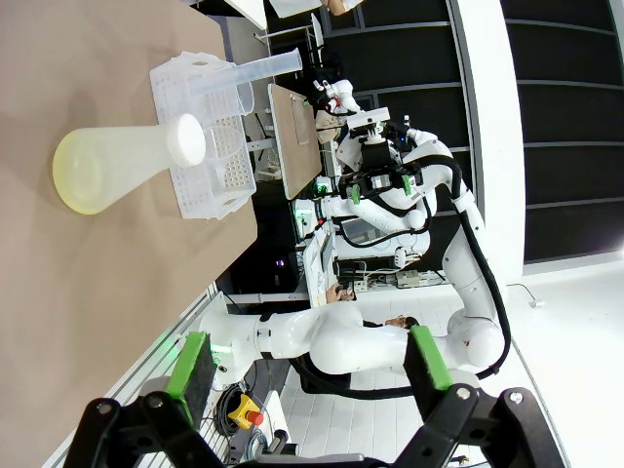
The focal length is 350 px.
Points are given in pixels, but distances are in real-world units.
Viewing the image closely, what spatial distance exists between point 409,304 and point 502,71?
3.212 m

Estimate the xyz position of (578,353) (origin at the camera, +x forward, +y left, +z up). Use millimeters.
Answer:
(2653, -2643, -1116)

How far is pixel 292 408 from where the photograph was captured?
3.015 m

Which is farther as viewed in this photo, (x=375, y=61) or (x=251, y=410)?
(x=375, y=61)

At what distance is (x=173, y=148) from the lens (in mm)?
310

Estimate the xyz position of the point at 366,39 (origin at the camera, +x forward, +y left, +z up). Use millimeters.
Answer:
(4112, -724, 2651)

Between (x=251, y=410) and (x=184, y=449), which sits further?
(x=251, y=410)

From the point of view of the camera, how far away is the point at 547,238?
423.6 cm

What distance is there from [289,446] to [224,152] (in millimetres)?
960

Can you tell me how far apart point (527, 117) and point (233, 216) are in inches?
178.01

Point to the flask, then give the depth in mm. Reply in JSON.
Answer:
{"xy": [118, 161], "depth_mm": 325}

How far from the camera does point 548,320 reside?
3285mm

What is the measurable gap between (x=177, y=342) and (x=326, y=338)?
337mm

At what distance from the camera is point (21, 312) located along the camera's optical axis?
257 millimetres

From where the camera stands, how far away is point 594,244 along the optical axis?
411.0cm

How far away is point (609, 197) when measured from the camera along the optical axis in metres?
3.858

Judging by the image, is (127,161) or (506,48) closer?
(127,161)

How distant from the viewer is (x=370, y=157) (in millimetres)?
612
